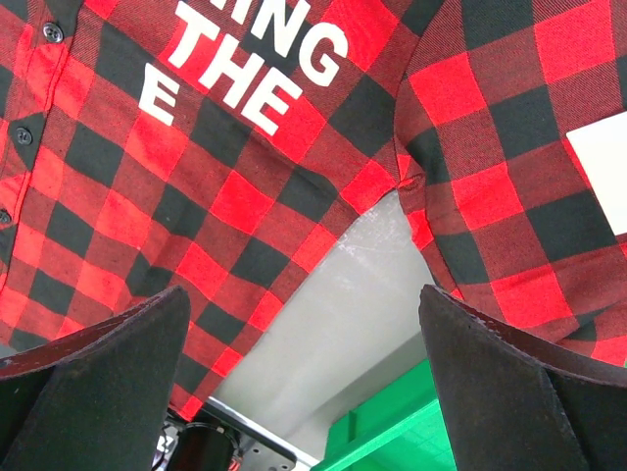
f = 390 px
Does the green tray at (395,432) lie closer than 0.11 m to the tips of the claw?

nope

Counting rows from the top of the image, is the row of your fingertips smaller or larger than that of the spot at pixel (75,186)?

larger

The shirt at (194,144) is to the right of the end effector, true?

nope

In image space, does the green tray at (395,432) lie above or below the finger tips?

below

